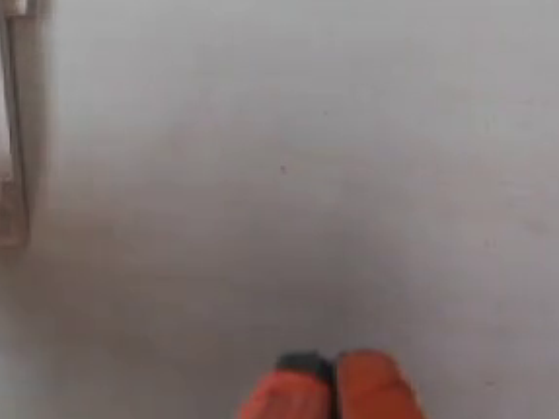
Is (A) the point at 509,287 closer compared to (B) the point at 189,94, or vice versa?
(A) the point at 509,287

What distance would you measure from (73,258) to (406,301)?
11.5 centimetres

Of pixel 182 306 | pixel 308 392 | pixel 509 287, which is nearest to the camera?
pixel 308 392

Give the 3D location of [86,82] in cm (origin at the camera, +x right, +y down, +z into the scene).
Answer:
(-6.8, -4.5, 34.2)

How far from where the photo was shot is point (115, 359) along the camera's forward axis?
1.075 feet

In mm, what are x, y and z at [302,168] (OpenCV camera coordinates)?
(8, -14, 321)

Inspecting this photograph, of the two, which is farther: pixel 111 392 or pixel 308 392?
pixel 111 392

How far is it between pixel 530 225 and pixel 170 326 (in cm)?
12.3

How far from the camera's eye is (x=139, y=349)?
0.326 m

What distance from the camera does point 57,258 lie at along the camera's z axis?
1.104 ft

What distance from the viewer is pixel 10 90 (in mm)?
342

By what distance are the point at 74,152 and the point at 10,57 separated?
44mm

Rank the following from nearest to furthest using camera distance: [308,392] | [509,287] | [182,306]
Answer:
1. [308,392]
2. [509,287]
3. [182,306]

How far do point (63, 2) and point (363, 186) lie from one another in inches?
5.06

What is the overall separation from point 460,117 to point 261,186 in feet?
0.230

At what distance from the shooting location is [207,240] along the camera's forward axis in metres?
0.325

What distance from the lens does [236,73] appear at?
0.330 m

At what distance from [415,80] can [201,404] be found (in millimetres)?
128

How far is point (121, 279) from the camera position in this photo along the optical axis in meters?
0.331

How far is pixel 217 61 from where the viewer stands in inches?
13.09

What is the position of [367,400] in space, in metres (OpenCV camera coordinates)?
(0.009, 0.020, 0.102)

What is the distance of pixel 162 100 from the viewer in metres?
0.335

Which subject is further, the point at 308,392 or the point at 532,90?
the point at 532,90
